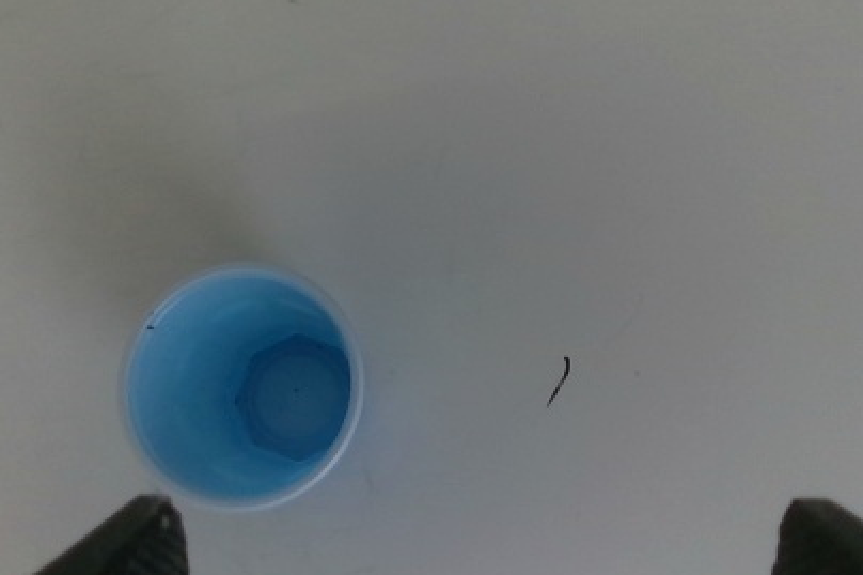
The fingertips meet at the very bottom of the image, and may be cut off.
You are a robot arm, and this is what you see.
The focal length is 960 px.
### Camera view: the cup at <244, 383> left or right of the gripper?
left

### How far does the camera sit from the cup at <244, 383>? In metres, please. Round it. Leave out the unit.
0.35

